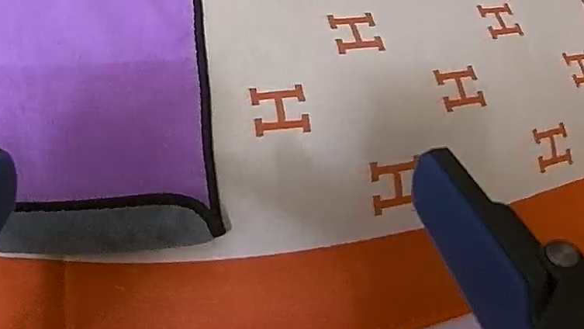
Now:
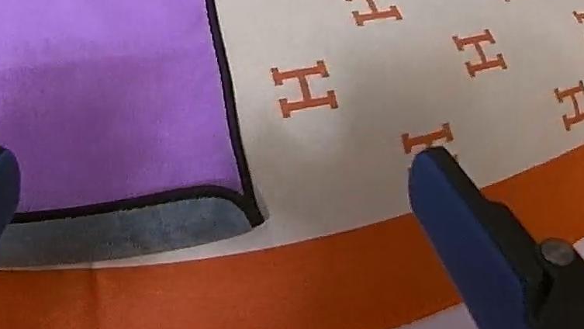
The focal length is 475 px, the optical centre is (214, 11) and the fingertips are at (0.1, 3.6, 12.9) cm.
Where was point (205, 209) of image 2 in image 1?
[169, 216]
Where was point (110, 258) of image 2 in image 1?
[80, 253]
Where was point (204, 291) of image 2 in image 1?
[164, 292]
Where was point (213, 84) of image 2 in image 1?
[192, 99]
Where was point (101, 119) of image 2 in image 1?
[86, 121]
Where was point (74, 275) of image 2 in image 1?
[46, 265]
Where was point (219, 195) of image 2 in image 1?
[185, 204]
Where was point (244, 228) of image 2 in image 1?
[205, 237]
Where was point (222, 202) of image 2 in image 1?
[185, 211]
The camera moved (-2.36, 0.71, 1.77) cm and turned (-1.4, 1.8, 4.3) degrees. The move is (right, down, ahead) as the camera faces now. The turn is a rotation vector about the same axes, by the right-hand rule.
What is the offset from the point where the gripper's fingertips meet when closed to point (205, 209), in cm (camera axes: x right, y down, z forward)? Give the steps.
In image 1: (169, 216)
Lens distortion: large, but it has little effect on this depth
With the camera's turn undone = (169, 216) rotated by (1.4, -1.8, -4.3) degrees = (169, 206)
Disparity in x = 169 - 205 = -36 px
Pixels from centre = 169 - 214 = -45 px
Depth = (focal length * move right - pixels from centre * move ahead) / disparity = (475 * (-2.36) - (-45) * 1.77) / (-36) = (-1121 - (-79.65)) / (-36) = -1041.35 / (-36) = 28.9 cm
Right of the camera ≈ -0.6 cm
Down from the camera ≈ 12.8 cm
From the fingertips = (right, down, depth) - fingertips = (-0.6, 12.8, 28.9) - (0.1, 3.6, 12.9) = (-0.7, 9.2, 16.0) cm
Between the fingers? no
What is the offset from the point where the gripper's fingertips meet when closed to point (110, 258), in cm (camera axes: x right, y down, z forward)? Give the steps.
In image 1: (80, 253)
Lens distortion: too large to triangulate
Estimated depth ≈ 28.4 cm
Right of the camera ≈ -7.0 cm
Down from the camera ≈ 16.6 cm
From the fingertips = (right, down, depth) - fingertips = (-7.0, 16.6, 28.4) - (0.1, 3.6, 12.9) = (-7.1, 13.0, 15.5) cm
Between the fingers? no
